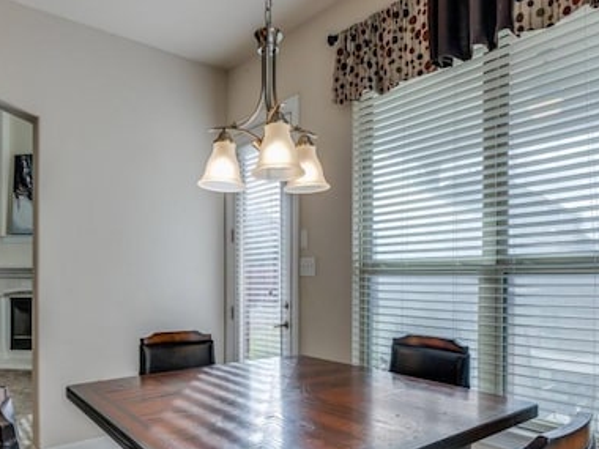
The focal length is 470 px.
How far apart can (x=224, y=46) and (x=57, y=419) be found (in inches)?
115

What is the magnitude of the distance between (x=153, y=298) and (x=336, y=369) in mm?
1868

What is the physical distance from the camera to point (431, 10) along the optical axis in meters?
2.49

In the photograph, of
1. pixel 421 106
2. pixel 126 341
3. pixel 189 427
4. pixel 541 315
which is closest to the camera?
pixel 189 427

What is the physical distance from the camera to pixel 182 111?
376 cm

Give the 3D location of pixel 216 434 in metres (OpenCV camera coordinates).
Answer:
(-0.23, 0.57, 1.21)

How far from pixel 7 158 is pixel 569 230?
715 centimetres

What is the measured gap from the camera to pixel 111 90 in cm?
339

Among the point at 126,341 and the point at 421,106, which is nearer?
the point at 421,106

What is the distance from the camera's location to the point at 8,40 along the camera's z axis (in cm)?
295

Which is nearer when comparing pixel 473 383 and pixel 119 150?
pixel 473 383

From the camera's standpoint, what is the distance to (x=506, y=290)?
2.26m

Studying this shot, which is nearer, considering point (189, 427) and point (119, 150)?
point (189, 427)

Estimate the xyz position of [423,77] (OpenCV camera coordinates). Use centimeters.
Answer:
(64, -75, 264)

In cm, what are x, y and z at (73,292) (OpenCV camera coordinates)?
(-154, 46, 305)

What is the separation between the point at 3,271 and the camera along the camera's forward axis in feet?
20.9

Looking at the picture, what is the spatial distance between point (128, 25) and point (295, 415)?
2.99 meters

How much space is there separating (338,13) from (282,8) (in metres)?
0.36

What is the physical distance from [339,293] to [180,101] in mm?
2005

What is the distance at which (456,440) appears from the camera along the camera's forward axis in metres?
1.24

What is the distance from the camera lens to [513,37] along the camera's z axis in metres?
2.31

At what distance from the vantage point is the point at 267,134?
1691mm

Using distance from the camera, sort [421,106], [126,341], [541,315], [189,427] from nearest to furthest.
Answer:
[189,427] < [541,315] < [421,106] < [126,341]
